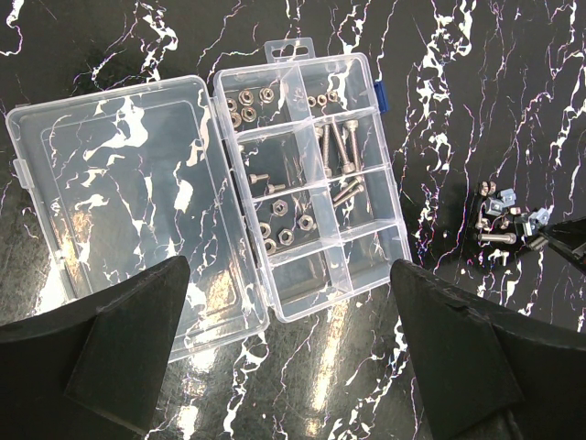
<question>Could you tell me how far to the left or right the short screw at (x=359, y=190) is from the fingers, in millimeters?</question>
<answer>I'd say 63 millimeters to the right.</answer>
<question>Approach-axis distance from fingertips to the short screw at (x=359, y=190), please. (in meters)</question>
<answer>0.164 meters from the fingertips.</answer>
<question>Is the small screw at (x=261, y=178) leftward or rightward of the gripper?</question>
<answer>The answer is left.</answer>
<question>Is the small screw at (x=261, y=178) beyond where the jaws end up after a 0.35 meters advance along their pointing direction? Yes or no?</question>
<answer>no</answer>
